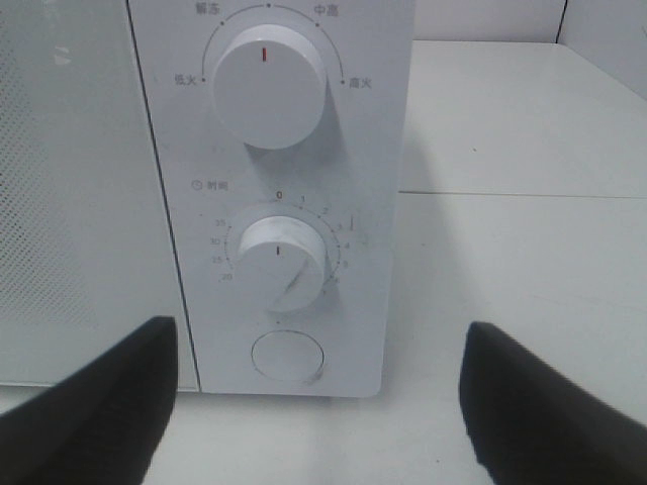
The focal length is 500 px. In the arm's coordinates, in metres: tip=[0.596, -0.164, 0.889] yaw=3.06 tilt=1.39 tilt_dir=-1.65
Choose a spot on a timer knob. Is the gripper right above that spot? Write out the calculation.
Timer knob: pixel (281, 261)
Going straight down, the gripper lands: below the picture
Gap right in the picture ≈ -0.015 m
Gap up in the picture ≈ 0.074 m
Picture right, in the arm's axes = (cos(yaw), sin(yaw)) = (cos(3.06), sin(3.06)) = (-0.997, 0.082)
Picture up, in the arm's axes = (-sin(yaw), cos(yaw)) = (-0.082, -0.997)
Move = gap right · picture right + gap up · picture up = -0.015 · (-0.997, 0.082) + 0.074 · (-0.082, -0.997) = (0.009, -0.075) m
Target = tip + move = (0.596, -0.164) + (0.009, -0.075) = (0.605, -0.239) m
Length of the move = √(0.009² + (-0.075)²) = 0.076 m
Lined up (within 0.02 m)? 0.076 ≥ 0.02, so no
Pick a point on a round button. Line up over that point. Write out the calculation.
Round button: pixel (289, 357)
Going straight down, the gripper lands: below the picture
Gap right in the picture ≈ -0.013 m
Gap up in the picture ≈ 0.091 m
Picture right, in the arm's axes = (cos(yaw), sin(yaw)) = (cos(3.06), sin(3.06)) = (-0.997, 0.082)
Picture up, in the arm's axes = (-sin(yaw), cos(yaw)) = (-0.082, -0.997)
Move = gap right · picture right + gap up · picture up = -0.013 · (-0.997, 0.082) + 0.091 · (-0.082, -0.997) = (0.005, -0.092) m
Target = tip + move = (0.596, -0.164) + (0.005, -0.092) = (0.601, -0.256) m
Length of the move = √(0.005² + (-0.092)²) = 0.092 m
Lined up before moving (within 0.02 m)? 0.092 ≥ 0.02, so no
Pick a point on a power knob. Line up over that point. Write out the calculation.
Power knob: pixel (267, 86)
Going straight down, the gripper lands: below the picture
Gap right in the picture ≈ -0.018 m
Gap up in the picture ≈ 0.073 m
Picture right, in the arm's axes = (cos(yaw), sin(yaw)) = (cos(3.06), sin(3.06)) = (-0.997, 0.082)
Picture up, in the arm's axes = (-sin(yaw), cos(yaw)) = (-0.082, -0.997)
Move = gap right · picture right + gap up · picture up = -0.018 · (-0.997, 0.082) + 0.073 · (-0.082, -0.997) = (0.012, -0.074) m
Target = tip + move = (0.596, -0.164) + (0.012, -0.074) = (0.608, -0.238) m
Length of the move = √(0.012² + (-0.074)²) = 0.075 m
Lined up before moving (within 0.02 m)? 0.075 ≥ 0.02, so no
